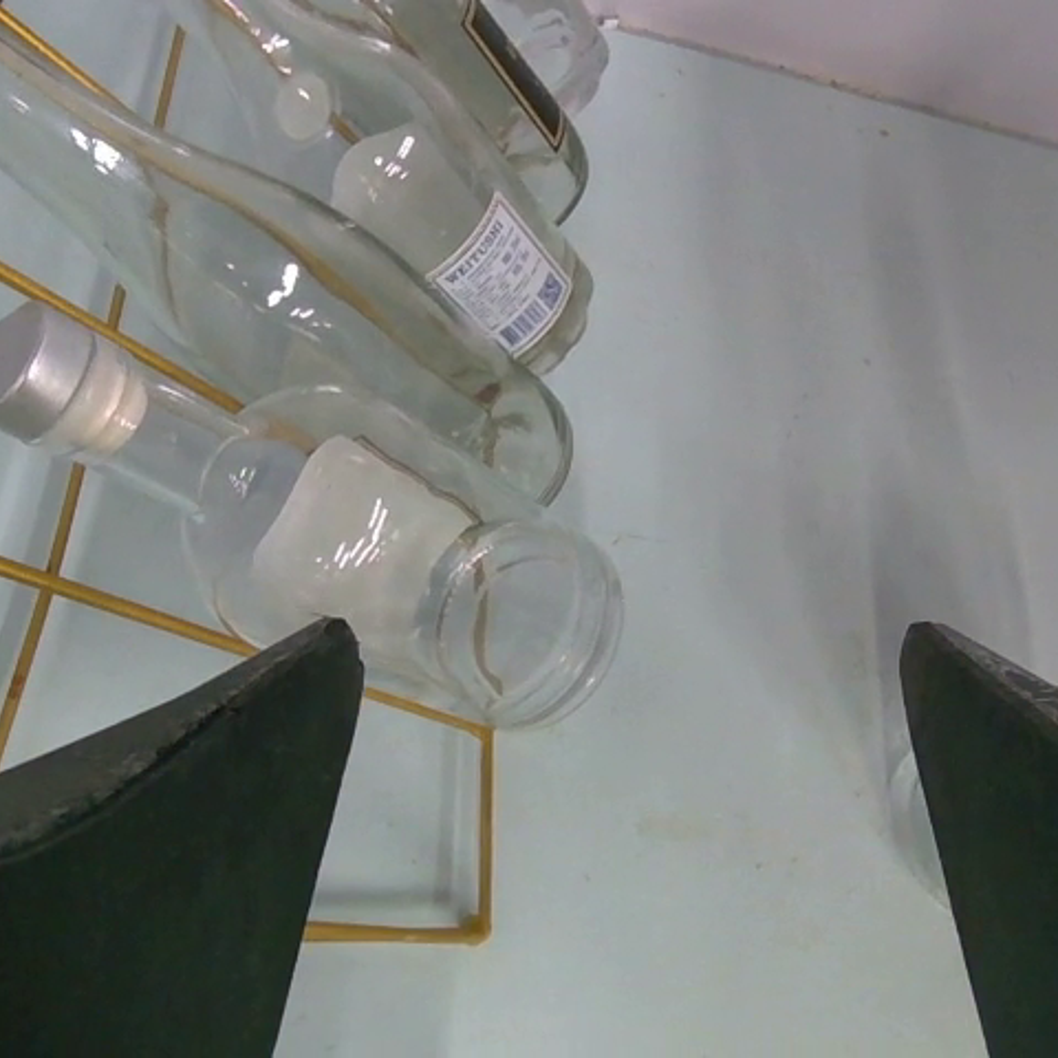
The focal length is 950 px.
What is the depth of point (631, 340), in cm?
54.4
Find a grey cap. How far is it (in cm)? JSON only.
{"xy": [23, 380], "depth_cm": 22.2}
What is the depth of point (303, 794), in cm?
12.4
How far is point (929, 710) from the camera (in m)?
0.135
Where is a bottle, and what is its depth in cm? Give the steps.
Pixel: (347, 519)
Opposite edges: (247, 639), (333, 386)
Apparent size = √((333 − 247)² + (639 − 386)²) = 267 px
Real size ≈ 8.5 cm
Depth = focal length × real size / apparent size = 950 × 8.5 / 267 = 30.2 cm
